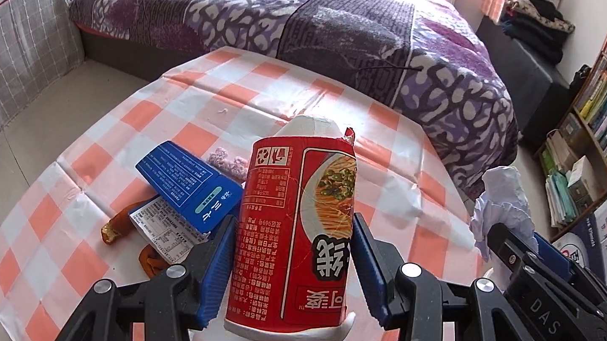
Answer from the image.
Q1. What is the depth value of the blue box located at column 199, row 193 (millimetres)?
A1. Roughly 224 millimetres from the viewpoint.

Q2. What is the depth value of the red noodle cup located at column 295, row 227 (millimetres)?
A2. Roughly 95 millimetres from the viewpoint.

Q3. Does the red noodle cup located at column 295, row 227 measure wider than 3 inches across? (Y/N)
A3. N

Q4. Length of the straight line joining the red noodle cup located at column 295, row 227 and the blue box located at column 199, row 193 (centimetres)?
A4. About 15.5 centimetres, straight-line.

